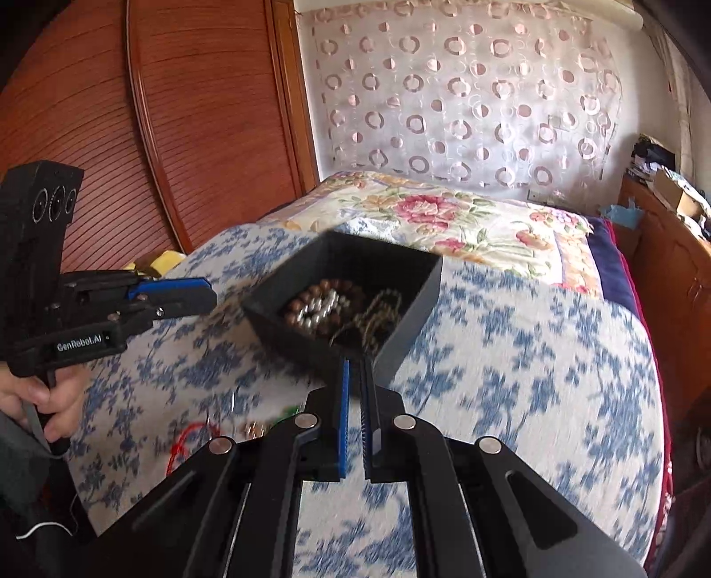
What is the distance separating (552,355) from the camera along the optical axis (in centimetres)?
19.6

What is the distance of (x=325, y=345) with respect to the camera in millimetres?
170

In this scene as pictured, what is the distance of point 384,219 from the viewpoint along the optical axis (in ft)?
3.395

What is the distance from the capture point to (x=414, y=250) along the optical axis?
237 millimetres

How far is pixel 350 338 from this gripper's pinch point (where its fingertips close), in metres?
0.104

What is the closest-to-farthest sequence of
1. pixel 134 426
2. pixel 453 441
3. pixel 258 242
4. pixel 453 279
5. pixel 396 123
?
pixel 453 441 < pixel 134 426 < pixel 453 279 < pixel 258 242 < pixel 396 123

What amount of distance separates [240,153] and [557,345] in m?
1.190

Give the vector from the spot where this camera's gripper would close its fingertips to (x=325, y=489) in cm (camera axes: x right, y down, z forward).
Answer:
(-2.0, 8.8, 1.9)

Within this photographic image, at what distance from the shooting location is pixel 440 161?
5.766ft

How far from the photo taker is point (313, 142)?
2083mm

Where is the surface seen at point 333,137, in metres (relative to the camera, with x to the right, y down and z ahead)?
(-0.172, -1.354, 1.989)

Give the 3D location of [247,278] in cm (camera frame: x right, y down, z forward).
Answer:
(-13.8, -2.7, 33.7)

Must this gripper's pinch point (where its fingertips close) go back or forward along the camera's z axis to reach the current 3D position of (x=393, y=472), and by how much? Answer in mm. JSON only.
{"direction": "back", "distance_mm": 62}

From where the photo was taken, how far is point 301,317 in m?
0.245

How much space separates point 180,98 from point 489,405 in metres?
1.132

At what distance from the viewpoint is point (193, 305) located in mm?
149

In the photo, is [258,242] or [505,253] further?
[505,253]

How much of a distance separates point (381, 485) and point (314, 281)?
204 millimetres

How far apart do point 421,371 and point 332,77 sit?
2291 millimetres

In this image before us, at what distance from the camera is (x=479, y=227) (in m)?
0.938

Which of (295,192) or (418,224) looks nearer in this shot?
(418,224)

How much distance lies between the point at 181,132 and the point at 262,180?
0.470 meters

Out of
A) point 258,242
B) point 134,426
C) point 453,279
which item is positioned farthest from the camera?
point 258,242

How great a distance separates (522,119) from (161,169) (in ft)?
6.572

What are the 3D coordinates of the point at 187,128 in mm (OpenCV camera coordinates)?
(-586, -603, 691)

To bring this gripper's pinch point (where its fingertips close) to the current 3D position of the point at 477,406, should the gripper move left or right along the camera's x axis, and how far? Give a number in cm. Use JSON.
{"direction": "right", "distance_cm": 9.1}
